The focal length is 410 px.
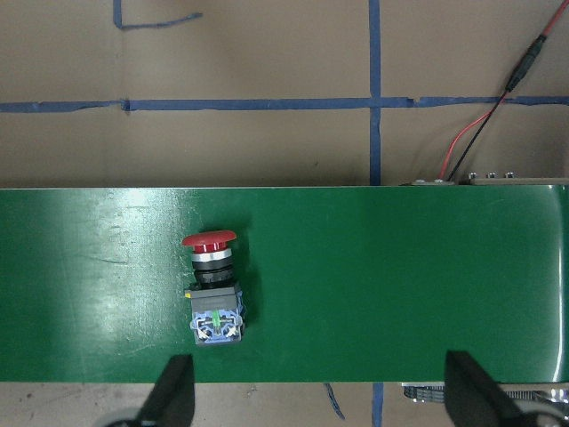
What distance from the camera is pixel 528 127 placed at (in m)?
0.38

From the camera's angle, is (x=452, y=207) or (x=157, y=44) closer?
(x=452, y=207)

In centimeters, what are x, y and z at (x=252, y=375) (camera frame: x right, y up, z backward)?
(-2.6, -12.4, -31.6)

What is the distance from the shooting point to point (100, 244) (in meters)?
0.32

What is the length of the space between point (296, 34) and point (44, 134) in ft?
0.84

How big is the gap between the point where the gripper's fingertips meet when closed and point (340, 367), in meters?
0.17

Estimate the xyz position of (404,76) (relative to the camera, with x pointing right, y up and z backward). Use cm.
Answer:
(10.9, 12.7, -38.5)

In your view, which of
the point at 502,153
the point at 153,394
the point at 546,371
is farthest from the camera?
the point at 502,153

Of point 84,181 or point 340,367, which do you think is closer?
point 340,367

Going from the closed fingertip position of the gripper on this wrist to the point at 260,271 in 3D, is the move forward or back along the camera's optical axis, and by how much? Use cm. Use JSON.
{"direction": "forward", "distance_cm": 15.8}

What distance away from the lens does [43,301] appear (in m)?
0.32

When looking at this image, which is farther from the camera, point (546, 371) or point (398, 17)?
point (398, 17)

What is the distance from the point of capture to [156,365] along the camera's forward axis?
31.8 cm

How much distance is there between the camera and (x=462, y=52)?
1.258ft

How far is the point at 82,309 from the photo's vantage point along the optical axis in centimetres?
32.0

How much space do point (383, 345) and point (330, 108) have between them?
213 mm

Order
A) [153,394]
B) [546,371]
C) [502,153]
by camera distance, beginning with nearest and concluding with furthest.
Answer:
[153,394] < [546,371] < [502,153]

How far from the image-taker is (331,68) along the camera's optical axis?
1.265 feet

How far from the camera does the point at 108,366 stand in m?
0.32

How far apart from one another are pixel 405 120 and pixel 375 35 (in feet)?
0.28

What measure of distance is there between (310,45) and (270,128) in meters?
0.09

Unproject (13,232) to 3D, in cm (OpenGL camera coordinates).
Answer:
(-21.2, -1.5, -32.1)

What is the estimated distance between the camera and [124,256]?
0.32m

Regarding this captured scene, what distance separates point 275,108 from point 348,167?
0.09 metres

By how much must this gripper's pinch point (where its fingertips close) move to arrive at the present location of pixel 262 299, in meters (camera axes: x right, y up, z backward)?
(-0.030, -0.008, -0.158)

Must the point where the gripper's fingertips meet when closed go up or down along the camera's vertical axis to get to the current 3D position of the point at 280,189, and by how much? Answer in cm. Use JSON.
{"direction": "up", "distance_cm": 7.6}

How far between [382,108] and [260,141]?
0.389 feet
